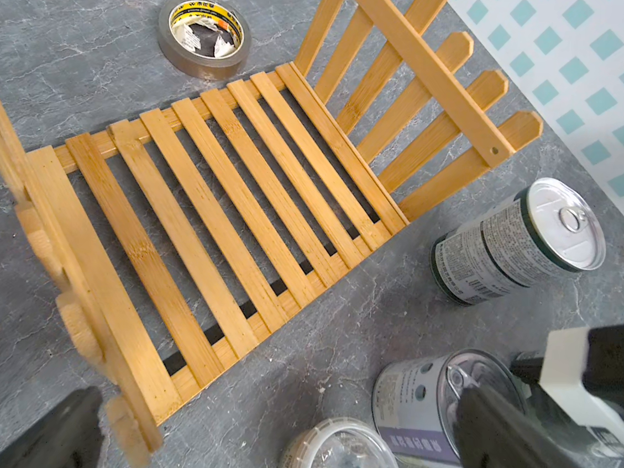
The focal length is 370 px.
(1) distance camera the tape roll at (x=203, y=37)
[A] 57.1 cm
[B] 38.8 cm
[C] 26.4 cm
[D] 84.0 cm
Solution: B
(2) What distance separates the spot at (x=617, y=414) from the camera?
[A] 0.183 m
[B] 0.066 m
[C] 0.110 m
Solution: A
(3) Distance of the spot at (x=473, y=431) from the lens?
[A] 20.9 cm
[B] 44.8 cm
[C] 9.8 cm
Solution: C
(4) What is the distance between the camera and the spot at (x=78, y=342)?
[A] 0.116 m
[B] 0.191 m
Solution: A
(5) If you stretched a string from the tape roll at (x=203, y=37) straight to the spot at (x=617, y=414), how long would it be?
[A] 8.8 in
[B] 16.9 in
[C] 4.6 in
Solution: B
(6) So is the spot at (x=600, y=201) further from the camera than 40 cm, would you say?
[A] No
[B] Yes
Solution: B
